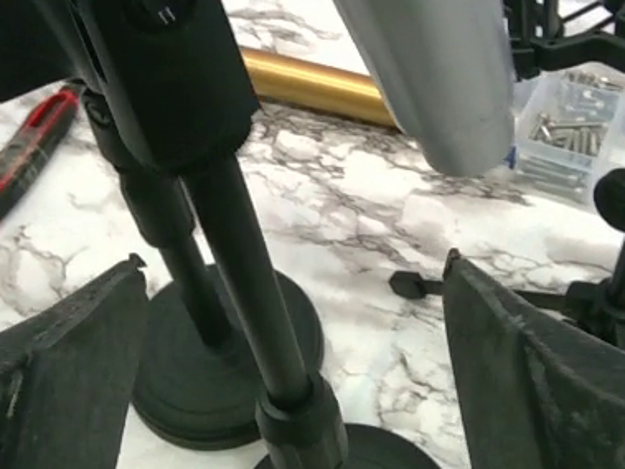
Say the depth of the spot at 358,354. Looks like 35.4 centimetres.
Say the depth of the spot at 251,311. Looks like 14.9 centimetres.
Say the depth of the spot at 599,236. Looks like 38.2 centimetres.
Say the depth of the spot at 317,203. Looks like 42.7 centimetres.
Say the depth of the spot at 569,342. Looks like 9.5 centimetres.
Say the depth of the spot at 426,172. Looks like 43.4 centimetres.
